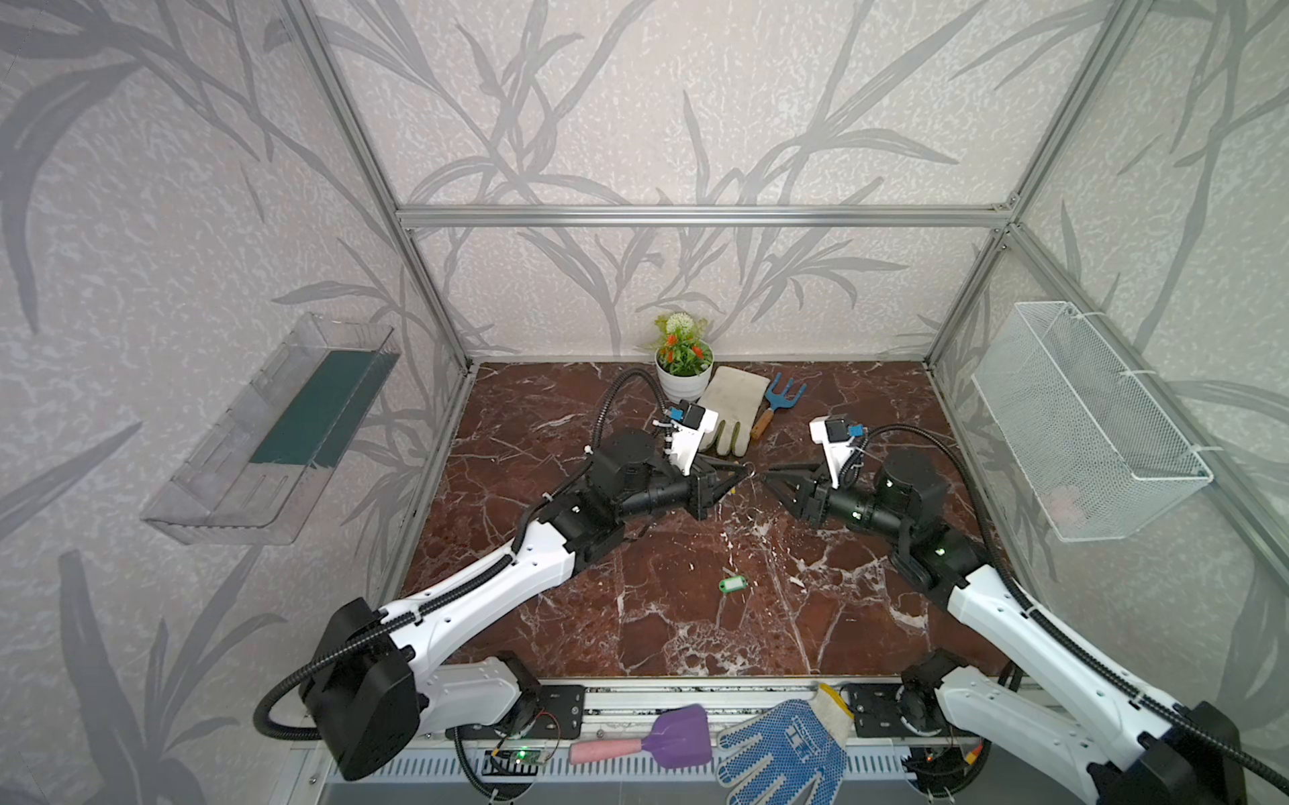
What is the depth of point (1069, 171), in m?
0.862
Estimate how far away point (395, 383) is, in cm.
101.0
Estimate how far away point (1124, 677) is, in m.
0.436
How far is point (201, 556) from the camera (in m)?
0.598
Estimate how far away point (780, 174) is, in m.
0.938
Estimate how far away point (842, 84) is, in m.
0.821
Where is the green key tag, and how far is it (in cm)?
(729, 584), 88.0 cm
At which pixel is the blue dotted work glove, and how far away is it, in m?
(807, 738), 0.724 m
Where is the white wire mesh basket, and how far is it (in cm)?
(1085, 467), 79.5 cm
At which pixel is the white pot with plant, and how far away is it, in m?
(685, 356), 1.028 m
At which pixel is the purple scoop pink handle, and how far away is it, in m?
(681, 736), 0.726 m
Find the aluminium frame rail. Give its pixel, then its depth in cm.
(407, 214), 95.9 cm
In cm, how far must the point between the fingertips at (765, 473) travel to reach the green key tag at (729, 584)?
27.4
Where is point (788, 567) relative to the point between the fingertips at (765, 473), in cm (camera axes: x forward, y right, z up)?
18.4, 7.5, -19.7
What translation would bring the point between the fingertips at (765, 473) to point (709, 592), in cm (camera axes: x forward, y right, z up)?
15.4, -7.2, -23.3
